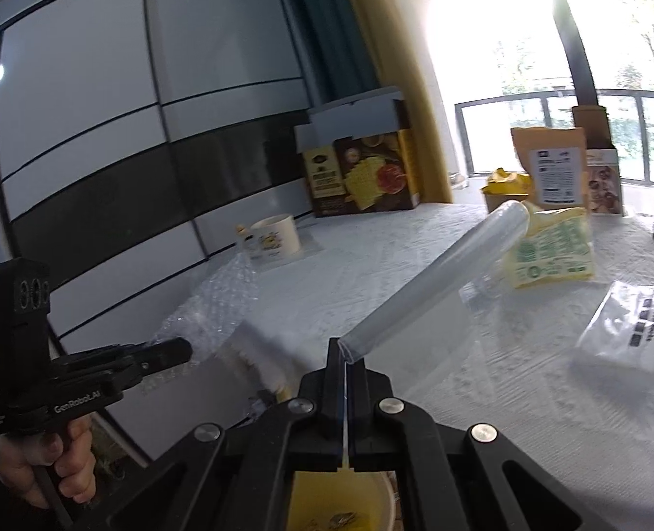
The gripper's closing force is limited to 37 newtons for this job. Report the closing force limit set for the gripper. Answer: The gripper's closing force limit is 37 newtons.
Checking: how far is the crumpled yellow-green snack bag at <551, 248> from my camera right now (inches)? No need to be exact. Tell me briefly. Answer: Its depth is about 10 inches.
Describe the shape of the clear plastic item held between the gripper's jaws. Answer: long and tube-like
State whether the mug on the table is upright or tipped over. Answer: upright
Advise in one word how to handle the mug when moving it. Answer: Carefully
